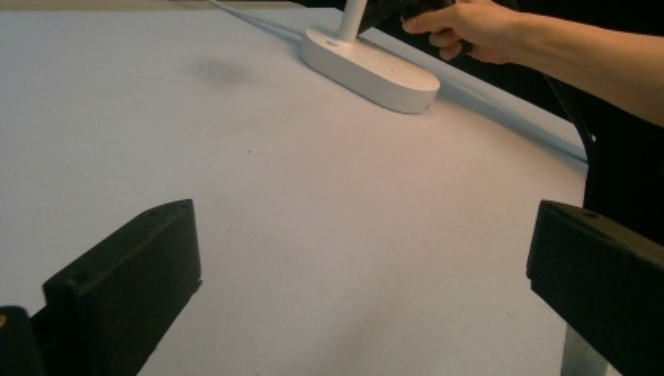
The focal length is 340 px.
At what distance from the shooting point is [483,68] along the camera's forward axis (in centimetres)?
57.7

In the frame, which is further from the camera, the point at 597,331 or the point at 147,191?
the point at 147,191

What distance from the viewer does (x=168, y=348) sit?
0.458ft

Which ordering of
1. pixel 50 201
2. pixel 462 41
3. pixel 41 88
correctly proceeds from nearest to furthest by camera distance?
pixel 50 201 < pixel 41 88 < pixel 462 41

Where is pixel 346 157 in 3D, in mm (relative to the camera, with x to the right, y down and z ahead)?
(12, -25, 280)

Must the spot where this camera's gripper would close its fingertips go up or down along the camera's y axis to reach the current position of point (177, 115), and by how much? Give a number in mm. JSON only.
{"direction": "up", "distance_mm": 64}

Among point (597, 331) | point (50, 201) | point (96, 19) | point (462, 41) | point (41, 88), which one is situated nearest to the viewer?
point (597, 331)

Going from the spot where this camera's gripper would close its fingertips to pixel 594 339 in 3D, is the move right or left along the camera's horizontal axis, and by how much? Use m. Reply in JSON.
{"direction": "right", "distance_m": 0.048}

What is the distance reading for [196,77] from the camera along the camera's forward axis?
0.31m

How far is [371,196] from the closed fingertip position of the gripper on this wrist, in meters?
0.14

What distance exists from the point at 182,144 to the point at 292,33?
30.0cm

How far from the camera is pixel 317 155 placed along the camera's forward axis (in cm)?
27.0

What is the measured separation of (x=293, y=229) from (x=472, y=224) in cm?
14.1

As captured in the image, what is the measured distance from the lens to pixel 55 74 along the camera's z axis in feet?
0.84

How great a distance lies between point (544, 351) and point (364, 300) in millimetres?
107

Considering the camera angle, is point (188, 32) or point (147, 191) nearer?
point (147, 191)

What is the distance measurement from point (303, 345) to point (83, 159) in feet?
0.55

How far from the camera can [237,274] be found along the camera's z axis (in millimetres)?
174

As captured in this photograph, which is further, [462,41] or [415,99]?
[462,41]

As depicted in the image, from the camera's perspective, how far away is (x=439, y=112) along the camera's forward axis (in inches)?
15.89

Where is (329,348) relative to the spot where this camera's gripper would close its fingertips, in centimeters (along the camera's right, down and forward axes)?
(-1.1, 6.7, 4.5)

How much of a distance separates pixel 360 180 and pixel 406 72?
0.19 metres

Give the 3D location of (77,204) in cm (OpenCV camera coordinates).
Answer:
(-13.5, 0.9, 17.8)

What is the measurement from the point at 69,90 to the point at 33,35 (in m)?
0.09

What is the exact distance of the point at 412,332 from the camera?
6.94 inches

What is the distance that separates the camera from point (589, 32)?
0.35m

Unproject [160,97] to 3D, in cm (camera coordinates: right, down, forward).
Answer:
(-13.8, -7.2, 27.1)
